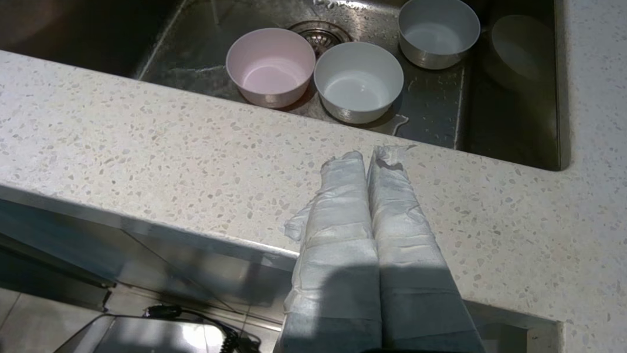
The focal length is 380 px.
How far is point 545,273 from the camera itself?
0.219 metres

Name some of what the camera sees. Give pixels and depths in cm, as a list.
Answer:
- white bowl [358,81]: 56.7 cm
- pale pink bowl [270,66]: 57.8 cm
- pale grey bowl [439,30]: 59.6 cm

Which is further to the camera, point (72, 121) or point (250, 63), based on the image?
point (250, 63)

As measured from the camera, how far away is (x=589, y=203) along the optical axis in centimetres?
23.9

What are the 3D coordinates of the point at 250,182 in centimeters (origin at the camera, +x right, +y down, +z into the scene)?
(-4.1, 0.4, 24.9)

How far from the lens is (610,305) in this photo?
209 millimetres

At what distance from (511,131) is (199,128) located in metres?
0.290

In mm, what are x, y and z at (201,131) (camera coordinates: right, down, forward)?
(-78, -31, 267)

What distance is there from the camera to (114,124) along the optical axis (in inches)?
10.67

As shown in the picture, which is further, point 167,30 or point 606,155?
point 167,30

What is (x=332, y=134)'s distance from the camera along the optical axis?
265mm

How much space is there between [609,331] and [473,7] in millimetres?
522

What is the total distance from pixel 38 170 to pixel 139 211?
0.079 m

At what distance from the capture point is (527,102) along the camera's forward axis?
13.47 inches

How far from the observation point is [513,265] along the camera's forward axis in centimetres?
22.1

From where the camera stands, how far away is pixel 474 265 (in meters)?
0.222

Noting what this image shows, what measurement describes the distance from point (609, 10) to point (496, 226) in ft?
0.800
